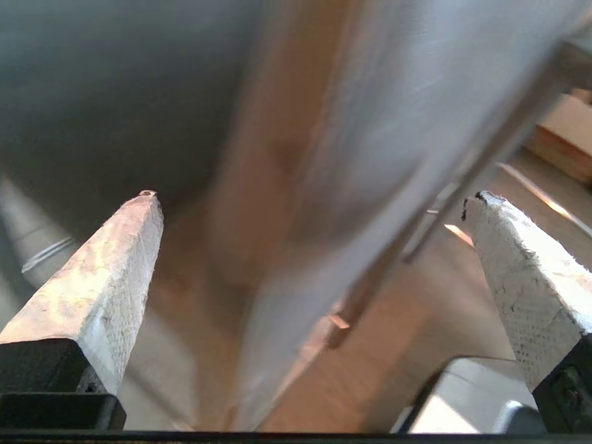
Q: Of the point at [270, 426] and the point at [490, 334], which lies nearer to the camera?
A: the point at [270, 426]
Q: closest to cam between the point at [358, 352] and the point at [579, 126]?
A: the point at [358, 352]
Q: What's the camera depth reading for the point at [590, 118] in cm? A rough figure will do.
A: about 140 centimeters
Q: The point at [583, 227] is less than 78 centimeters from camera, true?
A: nope
